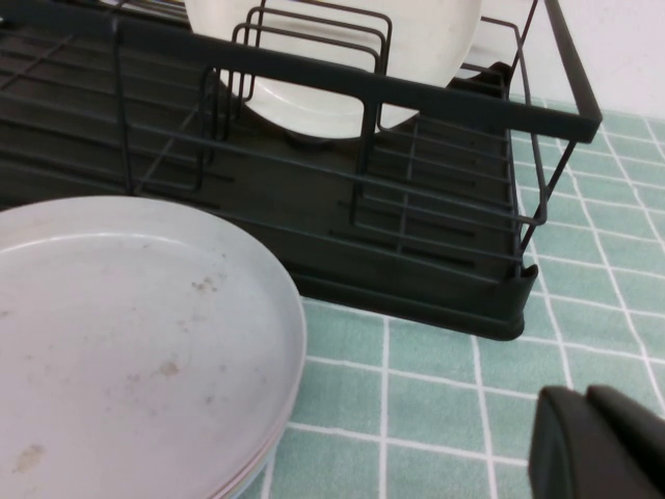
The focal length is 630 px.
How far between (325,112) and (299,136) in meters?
0.030

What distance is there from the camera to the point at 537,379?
1.086ft

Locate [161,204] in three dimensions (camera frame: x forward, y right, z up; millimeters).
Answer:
(334, -86, 28)

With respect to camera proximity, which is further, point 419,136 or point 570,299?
point 419,136

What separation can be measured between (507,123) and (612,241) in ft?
0.735

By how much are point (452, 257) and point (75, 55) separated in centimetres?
34.1

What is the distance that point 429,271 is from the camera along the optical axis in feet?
1.173

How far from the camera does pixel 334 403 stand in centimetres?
29.8

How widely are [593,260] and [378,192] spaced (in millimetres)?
150

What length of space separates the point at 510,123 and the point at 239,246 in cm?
14.6

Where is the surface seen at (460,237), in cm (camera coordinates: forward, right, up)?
(39.5, 8.6, 1.2)

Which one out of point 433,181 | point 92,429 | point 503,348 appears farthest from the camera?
point 433,181

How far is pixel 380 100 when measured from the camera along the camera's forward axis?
264 millimetres

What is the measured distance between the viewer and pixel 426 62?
0.398m

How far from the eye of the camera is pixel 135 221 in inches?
13.22

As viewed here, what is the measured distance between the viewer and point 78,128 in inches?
16.84

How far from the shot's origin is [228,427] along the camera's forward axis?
0.863 ft

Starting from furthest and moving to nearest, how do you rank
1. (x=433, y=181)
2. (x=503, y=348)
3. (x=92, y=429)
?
(x=433, y=181) → (x=503, y=348) → (x=92, y=429)

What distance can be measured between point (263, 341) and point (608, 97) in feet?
1.524

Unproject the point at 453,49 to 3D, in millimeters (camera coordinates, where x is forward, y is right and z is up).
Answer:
(391, 80, 128)

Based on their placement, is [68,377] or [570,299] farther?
[570,299]

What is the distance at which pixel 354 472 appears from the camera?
0.273 metres
